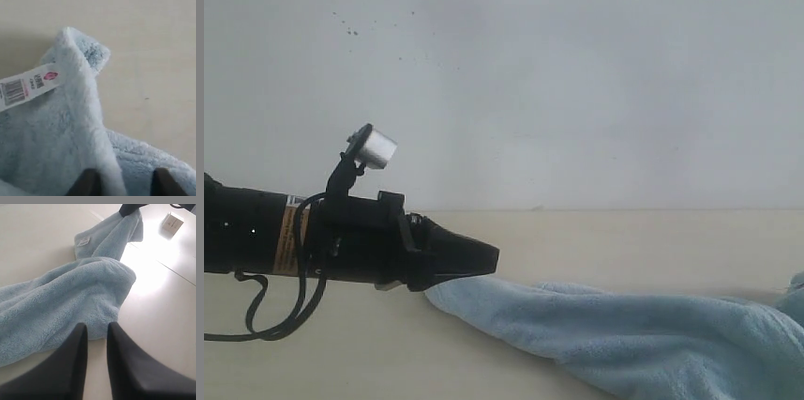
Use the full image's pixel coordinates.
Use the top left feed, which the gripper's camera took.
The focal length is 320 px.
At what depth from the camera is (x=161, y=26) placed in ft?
0.901

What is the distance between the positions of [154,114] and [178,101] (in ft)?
0.080

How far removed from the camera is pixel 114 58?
10.74 inches

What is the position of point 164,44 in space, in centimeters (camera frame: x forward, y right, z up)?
(27.5, 5.8, 4.7)

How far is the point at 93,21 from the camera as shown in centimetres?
27.2

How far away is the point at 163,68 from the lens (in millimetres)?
275

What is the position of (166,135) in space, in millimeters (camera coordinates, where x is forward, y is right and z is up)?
(275, 60, -33)

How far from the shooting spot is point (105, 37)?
272mm

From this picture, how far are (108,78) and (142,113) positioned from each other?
0.136 feet

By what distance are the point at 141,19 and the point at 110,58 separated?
43mm

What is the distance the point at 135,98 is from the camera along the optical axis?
0.274 meters

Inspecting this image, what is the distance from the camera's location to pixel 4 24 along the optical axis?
26.8cm

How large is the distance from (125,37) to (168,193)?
19.6 centimetres

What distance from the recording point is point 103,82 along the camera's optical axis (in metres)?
0.272
